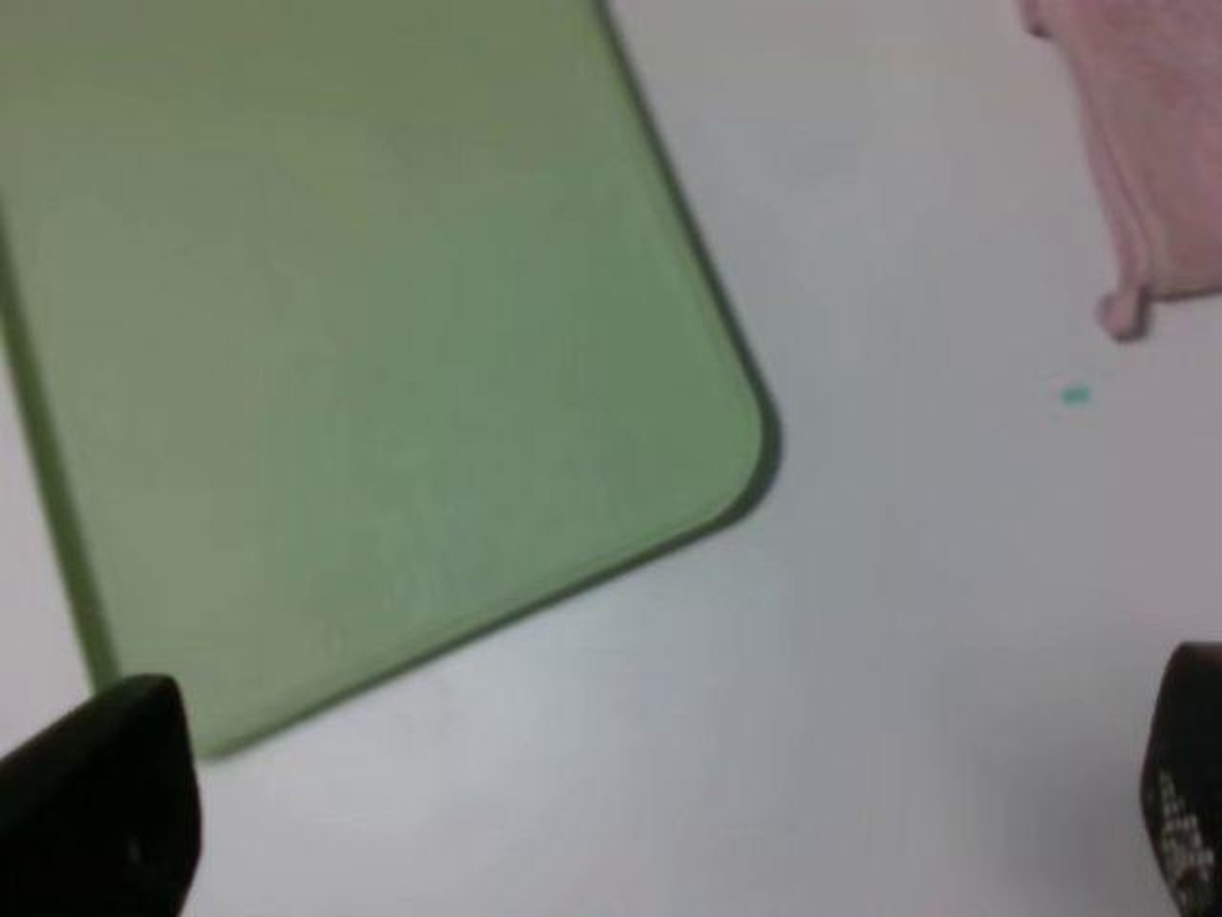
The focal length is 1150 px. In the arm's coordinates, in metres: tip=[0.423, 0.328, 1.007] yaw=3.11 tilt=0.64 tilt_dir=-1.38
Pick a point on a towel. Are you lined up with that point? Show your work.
Towel: pixel (1142, 58)
Going straight down, the gripper lands at: (762, 729)
Offset right in the image ≈ 0.133 m
Offset up in the image ≈ 0.217 m
Image right, in the arm's axes = (cos(yaw), sin(yaw)) = (cos(3.11), sin(3.11)) = (-1.000, 0.032)
Image up, in the arm's axes = (-sin(yaw), cos(yaw)) = (-0.032, -1.000)
Move = offset right × image right + offset up × image up = 0.133 × (-1.000, 0.032) + 0.217 × (-0.032, -1.000) = (-0.140, -0.213) m
Target = tip + move = (0.423, 0.328) + (-0.140, -0.213) = (0.283, 0.115) m
Distance to move = √((-0.140)² + (-0.213)²) = 0.255 m
Lined up (within 0.02 m)? 0.255 ≥ 0.02, so no
